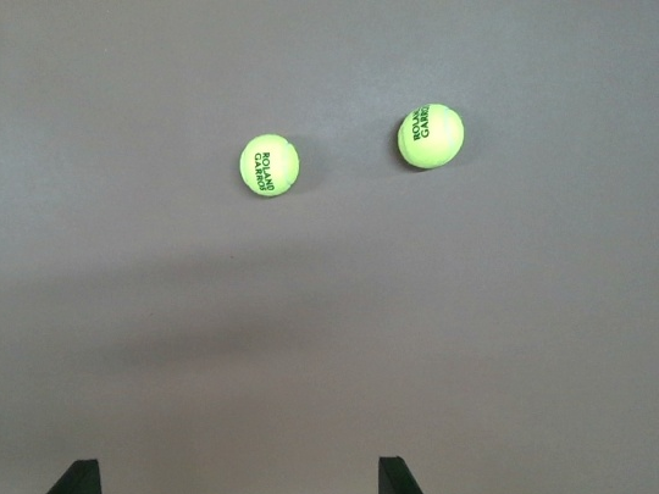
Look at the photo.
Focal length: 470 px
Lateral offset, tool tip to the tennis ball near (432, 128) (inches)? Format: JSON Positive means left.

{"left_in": -7.2}

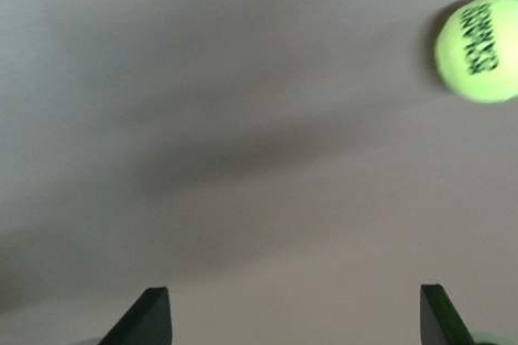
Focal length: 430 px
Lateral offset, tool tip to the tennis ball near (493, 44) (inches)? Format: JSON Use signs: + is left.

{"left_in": -4.4}

